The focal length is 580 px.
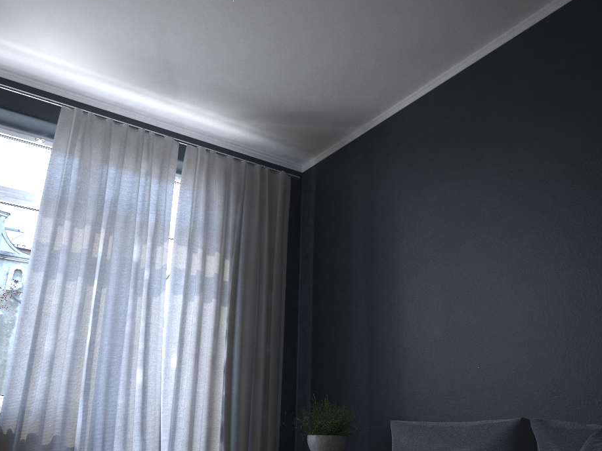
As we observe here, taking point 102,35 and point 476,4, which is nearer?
point 476,4

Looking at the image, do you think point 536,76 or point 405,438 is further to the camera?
point 536,76

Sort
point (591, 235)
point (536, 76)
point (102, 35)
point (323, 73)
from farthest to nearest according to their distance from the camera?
point (323, 73) → point (102, 35) → point (536, 76) → point (591, 235)

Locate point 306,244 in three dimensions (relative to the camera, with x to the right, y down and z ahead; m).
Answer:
(0.04, 0.16, 4.87)

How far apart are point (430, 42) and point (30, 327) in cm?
294

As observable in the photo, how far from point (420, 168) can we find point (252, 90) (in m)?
1.29

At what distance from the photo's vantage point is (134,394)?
3.58 m

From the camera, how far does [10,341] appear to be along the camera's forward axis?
3.70 metres

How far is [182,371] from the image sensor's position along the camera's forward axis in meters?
3.82

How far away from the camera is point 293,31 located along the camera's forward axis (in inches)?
138

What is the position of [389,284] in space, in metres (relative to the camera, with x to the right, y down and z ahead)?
(0.59, 0.39, 3.87)

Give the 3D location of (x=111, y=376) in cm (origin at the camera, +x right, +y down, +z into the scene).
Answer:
(-116, 93, 356)

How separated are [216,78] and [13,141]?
1.48 metres

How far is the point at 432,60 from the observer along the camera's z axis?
3743 mm

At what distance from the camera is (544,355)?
9.20ft

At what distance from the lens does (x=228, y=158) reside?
4.53 meters

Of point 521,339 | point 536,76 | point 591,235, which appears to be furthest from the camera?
point 536,76

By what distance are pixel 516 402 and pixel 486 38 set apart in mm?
2121

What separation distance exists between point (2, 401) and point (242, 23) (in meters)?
2.71

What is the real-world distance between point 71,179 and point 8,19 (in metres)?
1.00

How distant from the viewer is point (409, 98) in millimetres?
4111

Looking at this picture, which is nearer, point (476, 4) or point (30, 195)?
point (476, 4)

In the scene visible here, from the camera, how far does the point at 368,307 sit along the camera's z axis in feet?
13.1
